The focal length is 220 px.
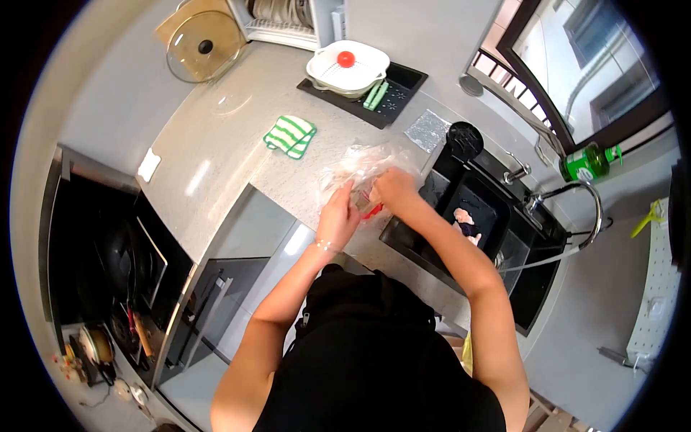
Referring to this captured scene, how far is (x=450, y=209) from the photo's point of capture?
706mm

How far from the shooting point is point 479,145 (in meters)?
0.59

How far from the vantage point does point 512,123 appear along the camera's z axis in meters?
0.51

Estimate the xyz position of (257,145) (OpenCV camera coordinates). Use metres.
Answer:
(-0.282, -0.221, 0.628)

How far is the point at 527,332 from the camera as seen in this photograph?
0.52m

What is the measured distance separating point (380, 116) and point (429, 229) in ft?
1.40

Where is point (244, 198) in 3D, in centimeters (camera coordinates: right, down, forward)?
(-32.3, -5.6, 64.2)

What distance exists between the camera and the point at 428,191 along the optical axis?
81.2 centimetres

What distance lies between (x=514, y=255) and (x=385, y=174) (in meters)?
0.78

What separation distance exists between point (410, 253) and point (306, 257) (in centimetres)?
30.6

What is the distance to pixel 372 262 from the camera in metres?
0.57

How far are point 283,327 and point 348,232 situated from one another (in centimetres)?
21.5

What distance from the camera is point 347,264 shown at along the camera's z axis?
4.429ft

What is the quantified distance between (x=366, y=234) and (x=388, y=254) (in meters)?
0.08

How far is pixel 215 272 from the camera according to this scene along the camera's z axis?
29.52 inches

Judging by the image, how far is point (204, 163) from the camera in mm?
616

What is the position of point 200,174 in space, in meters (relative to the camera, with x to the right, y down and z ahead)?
(-0.491, -0.139, 0.611)
